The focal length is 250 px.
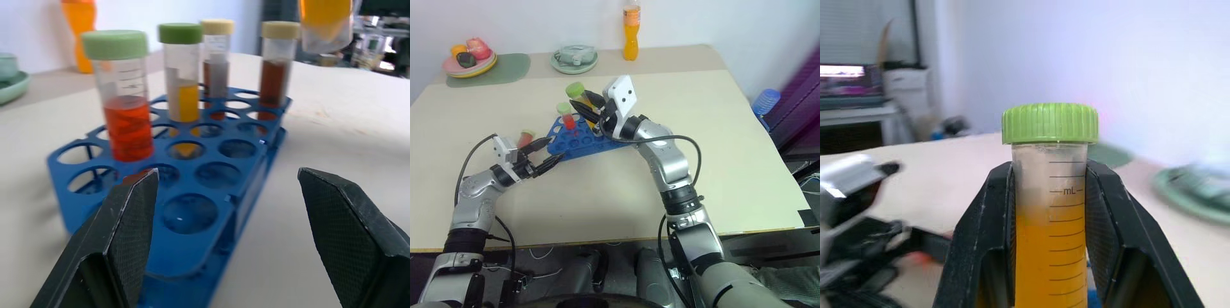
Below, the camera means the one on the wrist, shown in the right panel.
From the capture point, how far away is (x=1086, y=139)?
8.7cm

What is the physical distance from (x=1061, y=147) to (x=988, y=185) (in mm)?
27

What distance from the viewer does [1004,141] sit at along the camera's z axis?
9.2cm

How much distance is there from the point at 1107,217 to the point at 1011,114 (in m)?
0.046

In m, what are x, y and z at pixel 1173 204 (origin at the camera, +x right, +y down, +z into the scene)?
(0.273, 0.092, 0.450)

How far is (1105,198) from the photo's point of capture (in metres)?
0.072

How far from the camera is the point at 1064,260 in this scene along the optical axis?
0.294 ft

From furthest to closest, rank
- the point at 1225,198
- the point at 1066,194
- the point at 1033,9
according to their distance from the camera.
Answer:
the point at 1033,9 → the point at 1225,198 → the point at 1066,194

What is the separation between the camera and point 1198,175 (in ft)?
1.401

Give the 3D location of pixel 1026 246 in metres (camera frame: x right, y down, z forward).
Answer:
(0.002, 0.033, 0.090)

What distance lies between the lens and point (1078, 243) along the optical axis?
0.091 metres

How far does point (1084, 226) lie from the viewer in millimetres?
91

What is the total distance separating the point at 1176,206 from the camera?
44.5 centimetres

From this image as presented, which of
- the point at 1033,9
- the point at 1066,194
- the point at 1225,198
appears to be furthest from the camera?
the point at 1033,9

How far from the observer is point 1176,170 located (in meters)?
0.503

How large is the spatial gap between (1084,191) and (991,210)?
3.8 cm

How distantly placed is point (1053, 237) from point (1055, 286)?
1.8 cm

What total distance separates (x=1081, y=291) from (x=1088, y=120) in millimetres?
64

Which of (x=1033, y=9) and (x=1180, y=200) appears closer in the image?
(x=1180, y=200)

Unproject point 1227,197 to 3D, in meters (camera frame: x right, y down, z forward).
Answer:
(0.334, 0.070, 0.405)

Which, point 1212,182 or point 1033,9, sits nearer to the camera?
point 1212,182

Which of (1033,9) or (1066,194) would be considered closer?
(1066,194)

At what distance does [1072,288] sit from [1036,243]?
23 millimetres
